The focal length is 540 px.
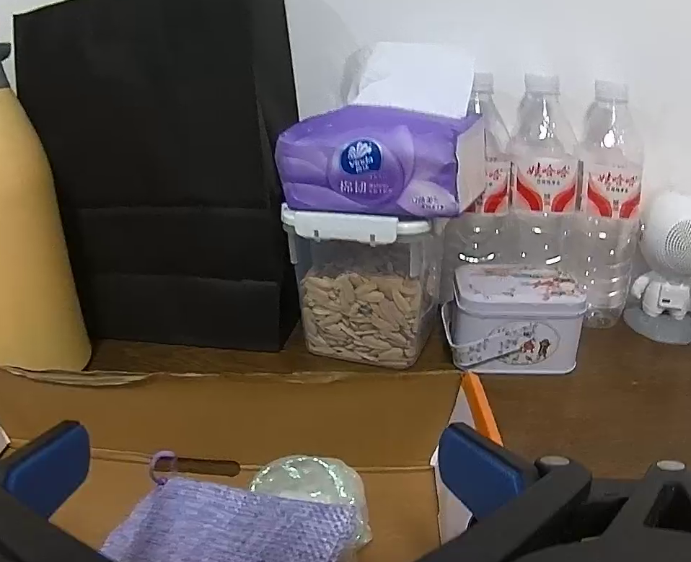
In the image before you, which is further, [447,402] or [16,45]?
[16,45]

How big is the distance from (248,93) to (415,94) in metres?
0.126

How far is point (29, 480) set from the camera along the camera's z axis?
0.289 feet

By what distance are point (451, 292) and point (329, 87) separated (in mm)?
217

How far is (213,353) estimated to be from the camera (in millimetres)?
456

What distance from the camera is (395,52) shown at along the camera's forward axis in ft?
1.350

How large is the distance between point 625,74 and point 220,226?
397 mm

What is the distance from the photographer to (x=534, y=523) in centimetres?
7.1

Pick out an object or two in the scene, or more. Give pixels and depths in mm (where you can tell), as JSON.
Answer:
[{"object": "purple cloth", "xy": [222, 529]}, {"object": "table", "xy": [662, 428], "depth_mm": 330}]

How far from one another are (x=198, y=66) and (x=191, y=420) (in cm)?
26.3

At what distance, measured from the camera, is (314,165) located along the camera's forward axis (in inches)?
14.86

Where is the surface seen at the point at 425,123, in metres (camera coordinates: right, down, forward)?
(0.055, -0.105, 0.348)

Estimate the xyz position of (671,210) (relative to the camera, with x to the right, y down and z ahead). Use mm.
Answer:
(299, -65, 420)

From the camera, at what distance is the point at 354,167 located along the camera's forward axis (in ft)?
1.195

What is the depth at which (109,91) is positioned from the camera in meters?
0.405

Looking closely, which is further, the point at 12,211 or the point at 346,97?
the point at 346,97

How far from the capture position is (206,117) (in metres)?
0.394

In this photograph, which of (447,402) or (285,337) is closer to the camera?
(447,402)
